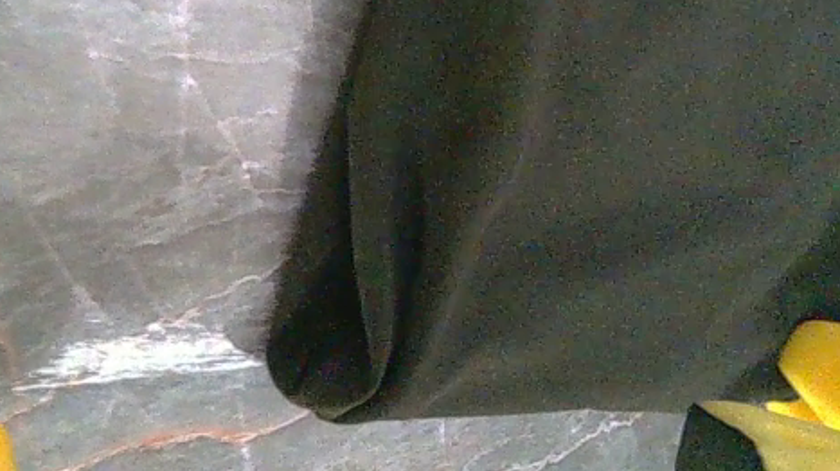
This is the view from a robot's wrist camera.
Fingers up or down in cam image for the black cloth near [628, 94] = Up
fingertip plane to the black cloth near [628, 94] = 7.2 centimetres
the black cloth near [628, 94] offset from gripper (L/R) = Right by 5.9 centimetres
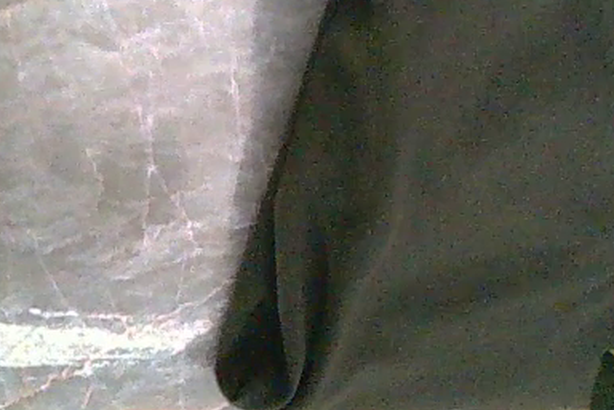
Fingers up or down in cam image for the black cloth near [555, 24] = Up
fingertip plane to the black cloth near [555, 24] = 12.1 centimetres
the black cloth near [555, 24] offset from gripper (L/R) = Right by 8.4 centimetres
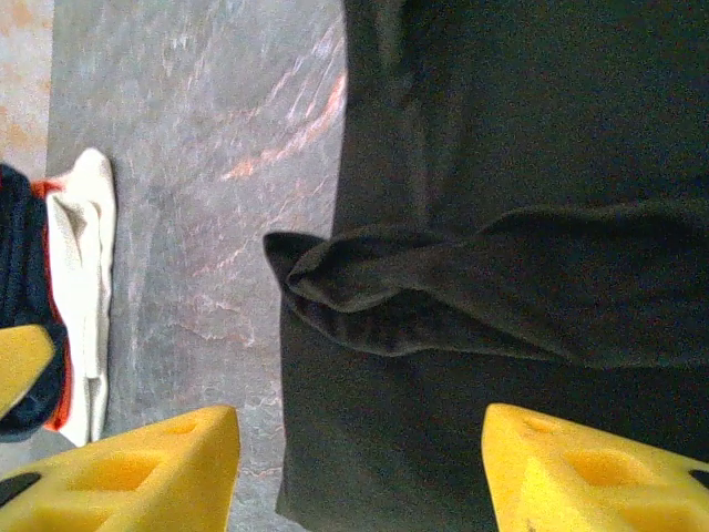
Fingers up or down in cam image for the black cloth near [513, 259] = Up
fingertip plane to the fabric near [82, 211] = 27.5 centimetres
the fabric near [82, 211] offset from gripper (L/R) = Left by 23.3 centimetres
